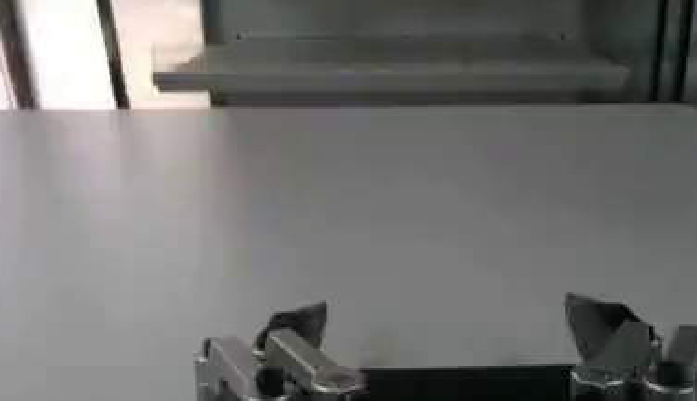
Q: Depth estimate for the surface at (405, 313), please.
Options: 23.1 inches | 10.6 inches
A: 10.6 inches
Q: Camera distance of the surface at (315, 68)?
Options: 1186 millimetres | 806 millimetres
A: 1186 millimetres
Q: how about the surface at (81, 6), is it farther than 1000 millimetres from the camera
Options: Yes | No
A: Yes
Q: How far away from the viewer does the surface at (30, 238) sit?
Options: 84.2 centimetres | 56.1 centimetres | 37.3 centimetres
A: 37.3 centimetres
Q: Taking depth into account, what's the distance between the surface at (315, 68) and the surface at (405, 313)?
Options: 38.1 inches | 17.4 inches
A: 38.1 inches
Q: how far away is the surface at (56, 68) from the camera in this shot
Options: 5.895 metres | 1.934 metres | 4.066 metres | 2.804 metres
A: 1.934 metres
